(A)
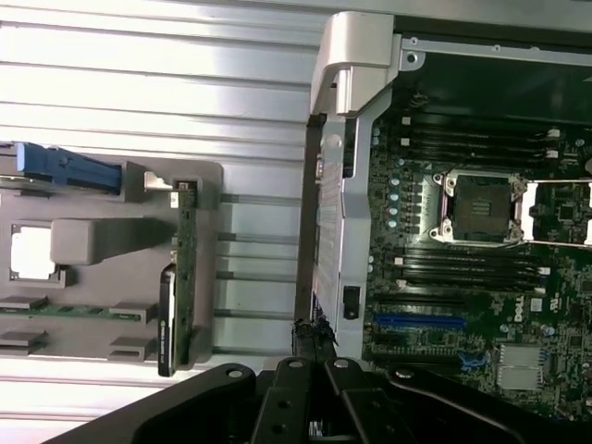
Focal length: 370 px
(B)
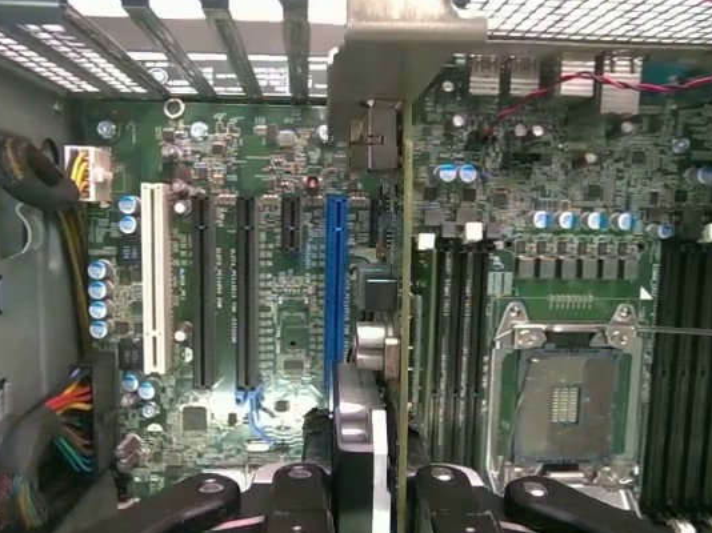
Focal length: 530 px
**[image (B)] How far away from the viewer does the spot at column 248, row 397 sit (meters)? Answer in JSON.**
{"value_m": 0.248}

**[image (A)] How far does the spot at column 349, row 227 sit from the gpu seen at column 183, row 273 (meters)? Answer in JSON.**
{"value_m": 0.164}

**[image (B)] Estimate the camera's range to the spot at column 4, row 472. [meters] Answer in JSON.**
{"value_m": 0.178}

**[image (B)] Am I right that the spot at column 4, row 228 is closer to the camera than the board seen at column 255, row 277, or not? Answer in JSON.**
{"value": true}

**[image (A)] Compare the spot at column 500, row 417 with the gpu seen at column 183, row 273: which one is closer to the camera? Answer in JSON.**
{"value": "spot at column 500, row 417"}

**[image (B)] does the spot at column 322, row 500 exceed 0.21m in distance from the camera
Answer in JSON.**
{"value": false}

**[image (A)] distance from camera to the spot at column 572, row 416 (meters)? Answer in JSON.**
{"value_m": 0.369}

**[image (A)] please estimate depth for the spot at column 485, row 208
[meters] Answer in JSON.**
{"value_m": 0.364}

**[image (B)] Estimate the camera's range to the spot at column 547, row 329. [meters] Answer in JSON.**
{"value_m": 0.255}

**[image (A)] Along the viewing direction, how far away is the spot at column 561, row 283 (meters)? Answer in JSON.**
{"value_m": 0.371}

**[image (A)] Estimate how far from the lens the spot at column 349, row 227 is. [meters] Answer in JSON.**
{"value_m": 0.211}

